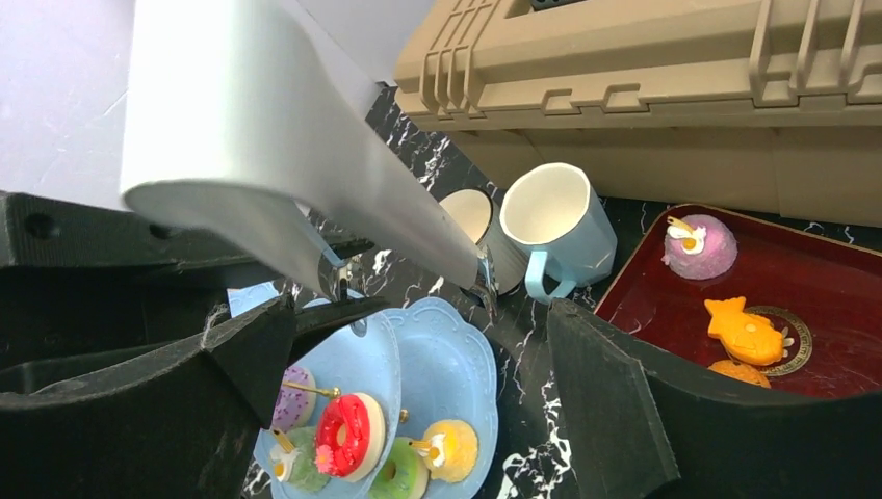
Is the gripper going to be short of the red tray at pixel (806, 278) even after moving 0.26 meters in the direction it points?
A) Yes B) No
B) No
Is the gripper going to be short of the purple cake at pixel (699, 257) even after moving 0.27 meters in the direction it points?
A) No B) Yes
A) No
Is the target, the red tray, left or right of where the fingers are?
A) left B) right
B) right
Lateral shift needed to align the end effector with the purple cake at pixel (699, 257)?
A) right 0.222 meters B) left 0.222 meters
A) right 0.222 meters
